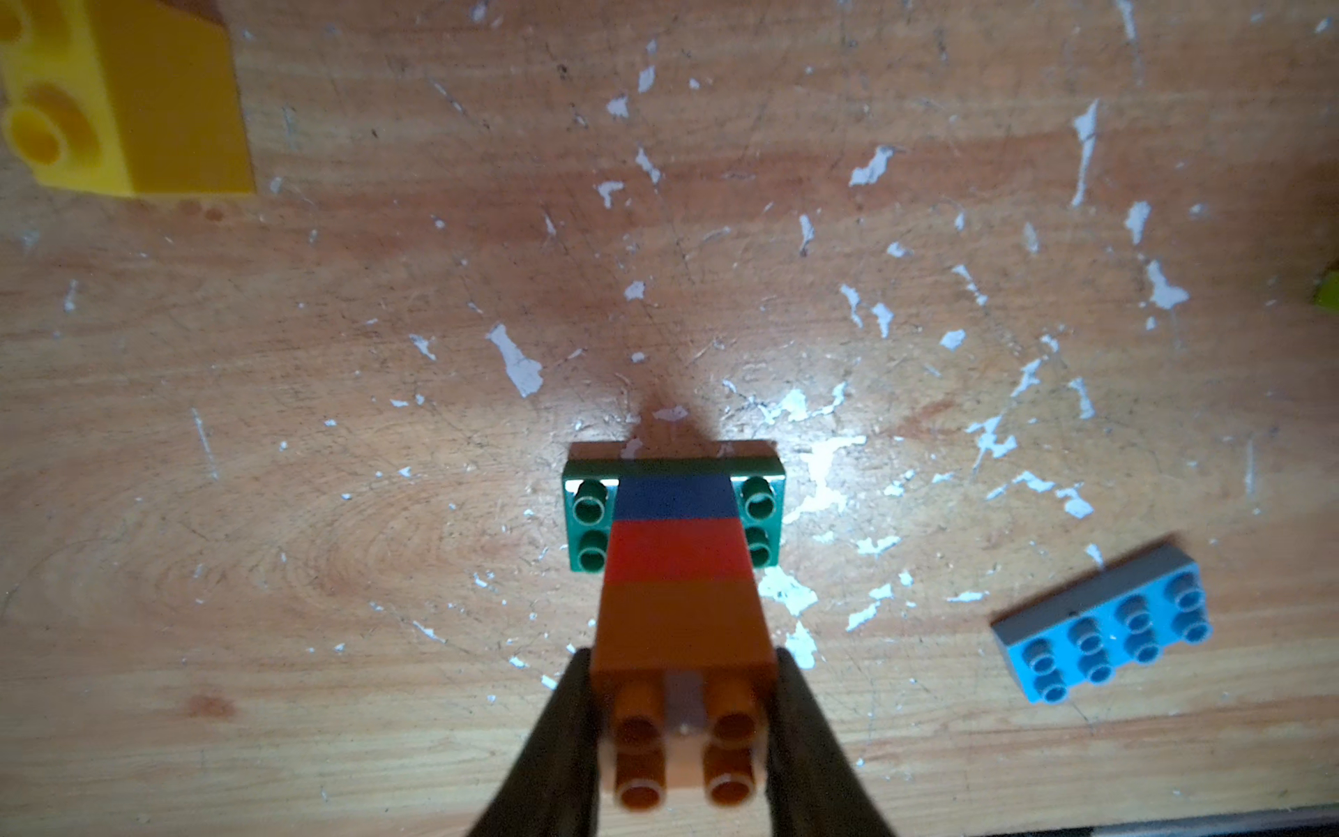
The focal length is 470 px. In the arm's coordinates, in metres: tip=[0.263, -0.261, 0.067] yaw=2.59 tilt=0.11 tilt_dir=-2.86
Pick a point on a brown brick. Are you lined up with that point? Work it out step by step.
Brown brick: at (681, 628)
Going straight down, the gripper lands at: (677, 670)
Error right in the image ≈ 0.001 m
Error up in the image ≈ 0.014 m
Image right, in the arm's axes = (cos(yaw), sin(yaw)) = (cos(2.59), sin(2.59)) = (-0.852, 0.524)
Image up, in the arm's axes = (-sin(yaw), cos(yaw)) = (-0.524, -0.852)
Move = error right * image right + error up * image up = 0.001 * (-0.852, 0.524) + 0.014 * (-0.524, -0.852) = (-0.008, -0.011) m
New position = tip + move = (0.263, -0.261) + (-0.008, -0.011) = (0.255, -0.272) m
Distance to move = sqrt((-0.008)^2 + (-0.011)^2) = 0.014 m
Lined up (within 0.02 m)? 0.014 < 0.02, so yes
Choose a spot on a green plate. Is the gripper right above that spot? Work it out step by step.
Green plate: at (588, 506)
Going straight down, the gripper lands at: (677, 670)
Error right in the image ≈ -0.022 m
Error up in the image ≈ 0.005 m
Image right, in the arm's axes = (cos(yaw), sin(yaw)) = (cos(2.59), sin(2.59)) = (-0.852, 0.524)
Image up, in the arm's axes = (-sin(yaw), cos(yaw)) = (-0.524, -0.852)
Move = error right * image right + error up * image up = -0.022 * (-0.852, 0.524) + 0.005 * (-0.524, -0.852) = (0.016, -0.016) m
New position = tip + move = (0.263, -0.261) + (0.016, -0.016) = (0.279, -0.277) m
Distance to move = sqrt(0.016^2 + (-0.016)^2) = 0.023 m
Lined up (within 0.02 m)? 0.023 >= 0.02, so no
